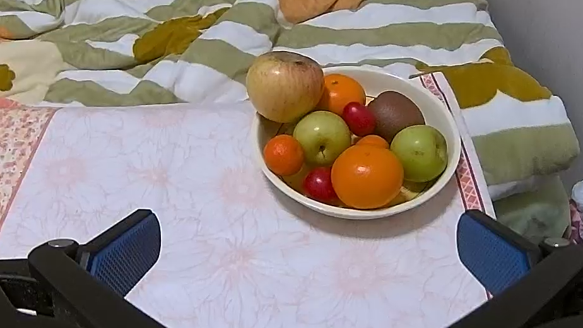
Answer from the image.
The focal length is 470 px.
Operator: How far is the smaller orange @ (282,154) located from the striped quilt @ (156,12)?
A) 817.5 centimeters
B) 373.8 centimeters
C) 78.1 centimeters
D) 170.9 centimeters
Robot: C
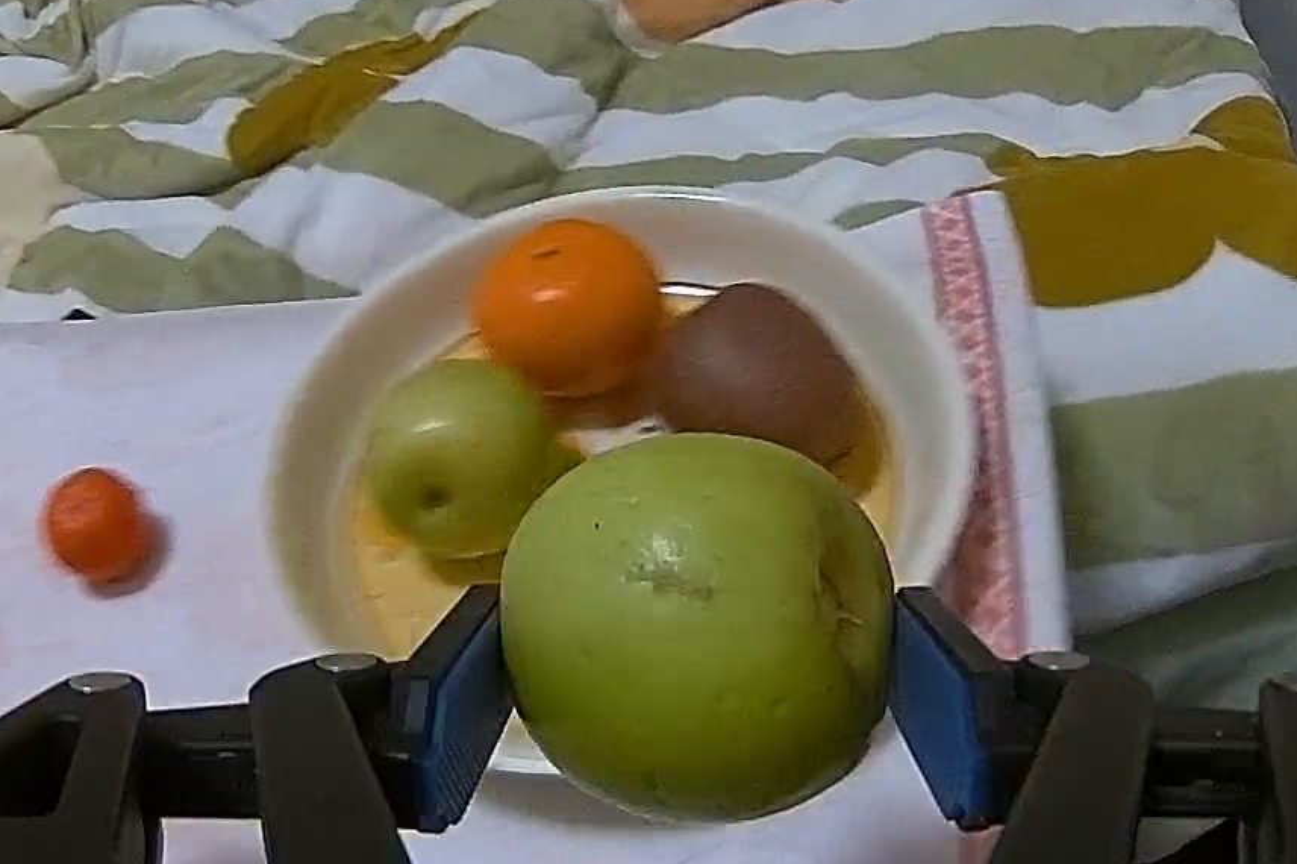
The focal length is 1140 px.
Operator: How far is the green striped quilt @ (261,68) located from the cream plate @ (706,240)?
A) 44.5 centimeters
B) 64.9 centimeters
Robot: B
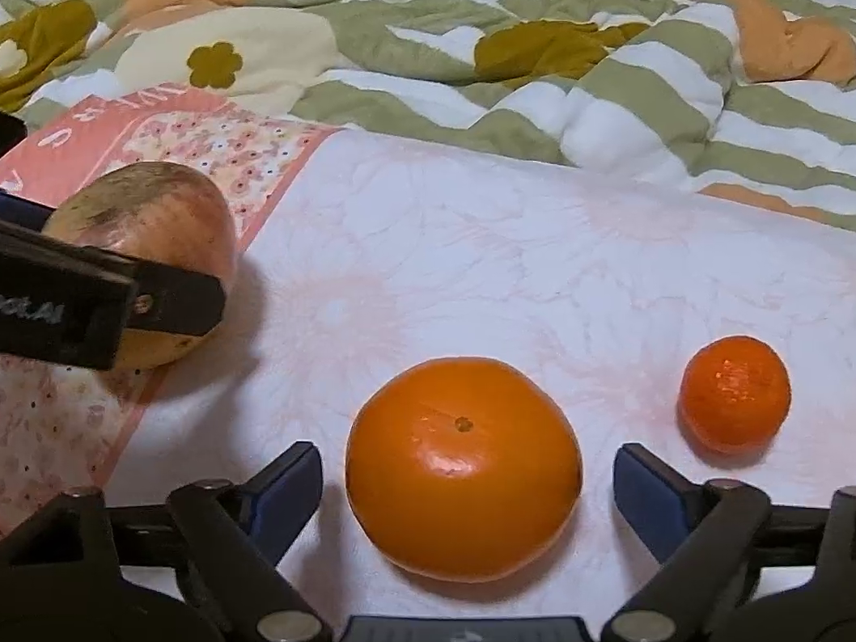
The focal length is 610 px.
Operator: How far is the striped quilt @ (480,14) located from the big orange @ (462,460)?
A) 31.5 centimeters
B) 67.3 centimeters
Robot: B
